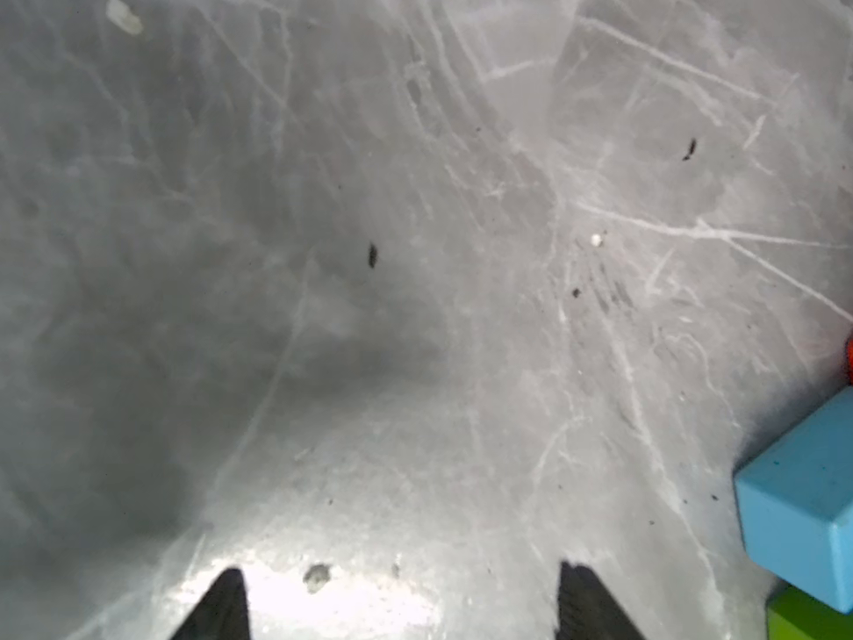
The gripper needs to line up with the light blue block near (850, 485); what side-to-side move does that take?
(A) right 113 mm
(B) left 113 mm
A
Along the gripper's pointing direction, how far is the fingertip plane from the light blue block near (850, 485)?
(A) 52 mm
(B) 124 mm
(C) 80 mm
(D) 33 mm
A
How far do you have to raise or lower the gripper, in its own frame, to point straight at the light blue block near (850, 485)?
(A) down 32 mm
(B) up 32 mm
A
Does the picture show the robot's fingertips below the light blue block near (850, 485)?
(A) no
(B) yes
B
